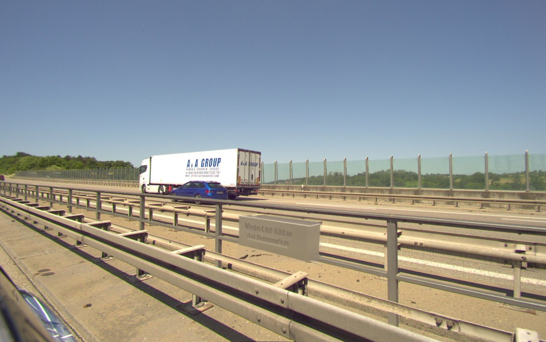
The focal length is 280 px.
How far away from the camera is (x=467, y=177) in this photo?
62.7ft

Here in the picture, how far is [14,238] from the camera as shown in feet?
21.3

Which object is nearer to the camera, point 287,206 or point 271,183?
point 287,206

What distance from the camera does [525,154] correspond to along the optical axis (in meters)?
17.3

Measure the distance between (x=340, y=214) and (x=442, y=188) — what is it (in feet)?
36.0

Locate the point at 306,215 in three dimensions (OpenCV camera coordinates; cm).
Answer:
(171, 198, 1267)

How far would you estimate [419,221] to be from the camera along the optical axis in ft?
36.0

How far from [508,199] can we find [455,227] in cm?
1066

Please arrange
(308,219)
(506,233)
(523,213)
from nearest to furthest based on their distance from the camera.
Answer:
(506,233) < (308,219) < (523,213)

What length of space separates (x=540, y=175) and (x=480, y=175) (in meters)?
2.89

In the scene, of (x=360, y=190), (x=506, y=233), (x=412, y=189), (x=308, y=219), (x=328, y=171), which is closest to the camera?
(x=506, y=233)

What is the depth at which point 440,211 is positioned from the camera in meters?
16.9

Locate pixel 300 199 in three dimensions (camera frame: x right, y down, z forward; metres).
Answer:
(2.93, 2.57, 25.96)

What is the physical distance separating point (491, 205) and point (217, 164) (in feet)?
63.3

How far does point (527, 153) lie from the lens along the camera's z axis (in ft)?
56.4

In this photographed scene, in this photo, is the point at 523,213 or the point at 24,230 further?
the point at 523,213

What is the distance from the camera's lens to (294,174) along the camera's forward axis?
28960mm

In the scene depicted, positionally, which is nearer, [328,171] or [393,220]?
[393,220]

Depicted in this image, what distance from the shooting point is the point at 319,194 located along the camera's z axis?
25063mm

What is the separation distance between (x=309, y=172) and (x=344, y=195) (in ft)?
16.0

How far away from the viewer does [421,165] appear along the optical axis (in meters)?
21.0

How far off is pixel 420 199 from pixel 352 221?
11536mm

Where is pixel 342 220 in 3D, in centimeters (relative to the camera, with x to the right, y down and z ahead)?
(288, 191, 1102)
